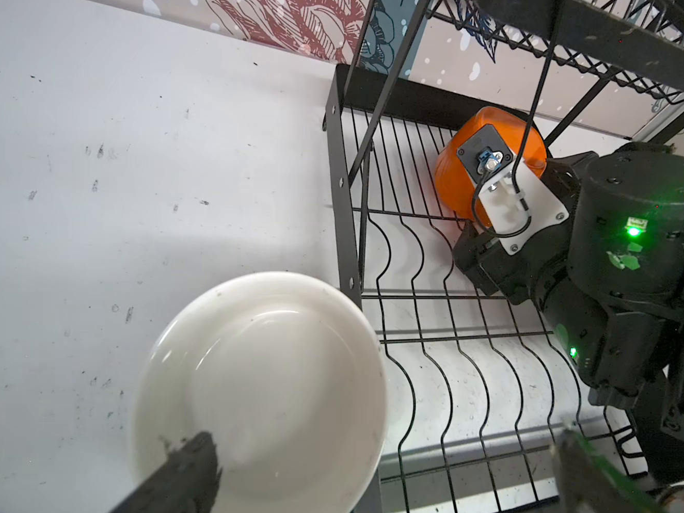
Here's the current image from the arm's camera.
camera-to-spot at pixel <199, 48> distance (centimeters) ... 44
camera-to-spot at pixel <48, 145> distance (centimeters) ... 33
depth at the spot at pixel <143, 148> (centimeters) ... 35
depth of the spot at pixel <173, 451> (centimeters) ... 18
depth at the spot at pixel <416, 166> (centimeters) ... 42
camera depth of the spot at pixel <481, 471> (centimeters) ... 27
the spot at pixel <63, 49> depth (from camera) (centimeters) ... 39
